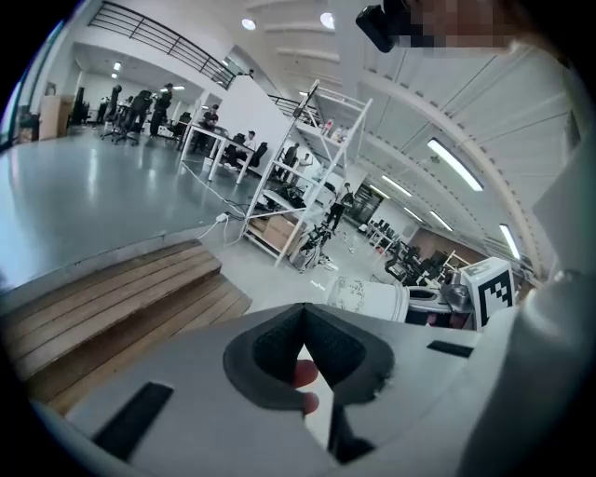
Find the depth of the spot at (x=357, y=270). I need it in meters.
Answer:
2.699
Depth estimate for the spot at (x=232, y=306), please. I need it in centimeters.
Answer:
83.0
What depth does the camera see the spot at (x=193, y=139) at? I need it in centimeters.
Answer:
295.8
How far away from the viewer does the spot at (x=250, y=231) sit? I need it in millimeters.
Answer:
1670
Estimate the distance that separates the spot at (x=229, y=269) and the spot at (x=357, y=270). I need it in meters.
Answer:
2.384
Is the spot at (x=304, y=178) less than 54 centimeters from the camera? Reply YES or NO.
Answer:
NO
